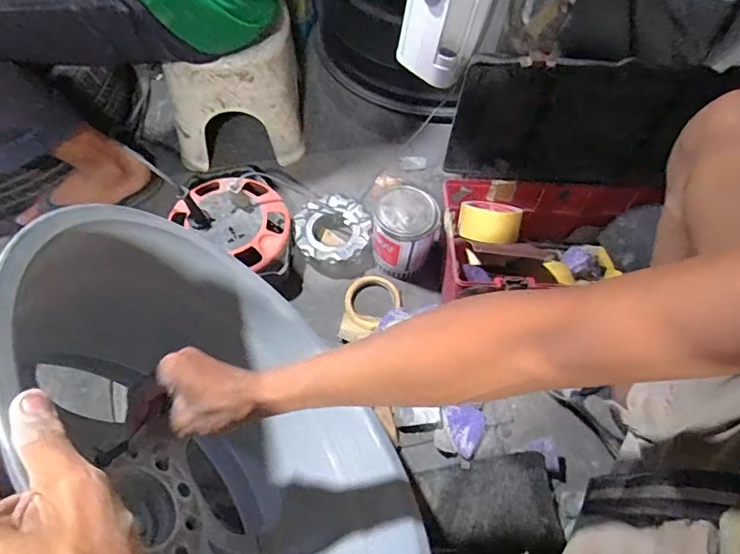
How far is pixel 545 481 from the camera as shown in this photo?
68.5 cm

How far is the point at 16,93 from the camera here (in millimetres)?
652

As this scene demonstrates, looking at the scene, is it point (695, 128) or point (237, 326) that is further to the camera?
point (237, 326)

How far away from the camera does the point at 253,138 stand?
3.041ft

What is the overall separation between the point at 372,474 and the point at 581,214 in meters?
0.536

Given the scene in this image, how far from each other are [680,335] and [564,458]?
526 millimetres

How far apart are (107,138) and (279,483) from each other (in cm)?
60.5

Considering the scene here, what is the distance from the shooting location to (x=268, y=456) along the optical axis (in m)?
0.640

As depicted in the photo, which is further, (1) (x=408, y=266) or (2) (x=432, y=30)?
(1) (x=408, y=266)

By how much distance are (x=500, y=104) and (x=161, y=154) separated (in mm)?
635

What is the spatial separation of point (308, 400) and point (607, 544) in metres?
0.312

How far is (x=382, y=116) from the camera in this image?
3.334 ft

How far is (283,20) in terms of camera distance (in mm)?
803

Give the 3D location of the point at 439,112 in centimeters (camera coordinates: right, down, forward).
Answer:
(14.3, -33.7, 100.2)

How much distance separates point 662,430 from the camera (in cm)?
47.4

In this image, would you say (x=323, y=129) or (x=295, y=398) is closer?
(x=295, y=398)

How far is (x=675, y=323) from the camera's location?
0.276 metres

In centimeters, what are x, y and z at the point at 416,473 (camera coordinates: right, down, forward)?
(6.6, 27.9, 69.2)

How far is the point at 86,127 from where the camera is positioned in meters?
0.774

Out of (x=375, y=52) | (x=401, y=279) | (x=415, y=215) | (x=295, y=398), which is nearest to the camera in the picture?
(x=295, y=398)

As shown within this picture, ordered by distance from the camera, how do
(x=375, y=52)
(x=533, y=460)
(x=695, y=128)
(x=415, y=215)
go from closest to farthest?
(x=695, y=128)
(x=533, y=460)
(x=415, y=215)
(x=375, y=52)

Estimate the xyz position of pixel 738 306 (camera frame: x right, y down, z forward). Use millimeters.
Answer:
(192, 15, 254)

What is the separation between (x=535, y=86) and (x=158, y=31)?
507 millimetres
